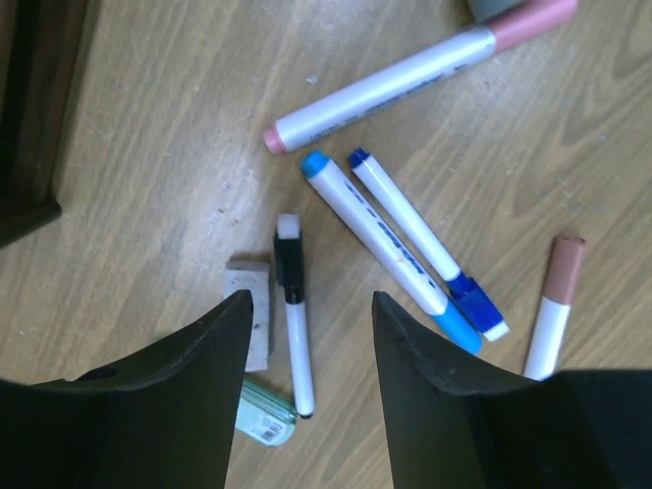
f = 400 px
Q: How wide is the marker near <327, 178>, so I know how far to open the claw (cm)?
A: 1.2 cm
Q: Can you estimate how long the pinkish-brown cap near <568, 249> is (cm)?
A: 3.1 cm
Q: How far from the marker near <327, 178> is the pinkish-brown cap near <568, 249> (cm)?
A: 11.2 cm
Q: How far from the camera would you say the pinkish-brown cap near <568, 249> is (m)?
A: 0.176 m
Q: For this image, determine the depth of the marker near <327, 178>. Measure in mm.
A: 162 mm
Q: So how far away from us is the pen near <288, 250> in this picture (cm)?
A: 17.0 cm
